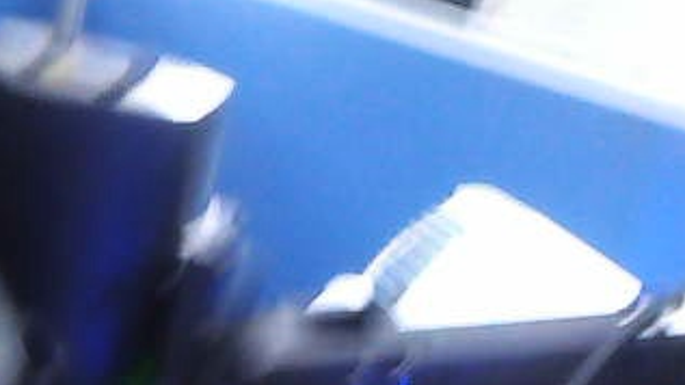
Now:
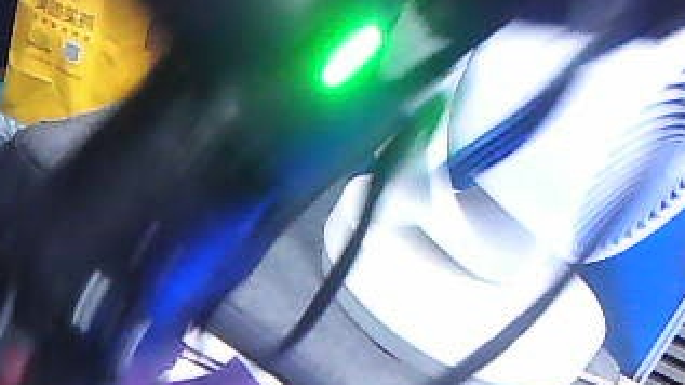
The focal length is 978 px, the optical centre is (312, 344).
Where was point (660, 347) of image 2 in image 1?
out of view
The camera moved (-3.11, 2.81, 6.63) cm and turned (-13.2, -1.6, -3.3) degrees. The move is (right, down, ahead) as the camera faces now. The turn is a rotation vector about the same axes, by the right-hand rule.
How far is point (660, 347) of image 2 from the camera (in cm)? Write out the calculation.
In image 1: out of view, so can't triangulate
Depth ≈ 78.0 cm
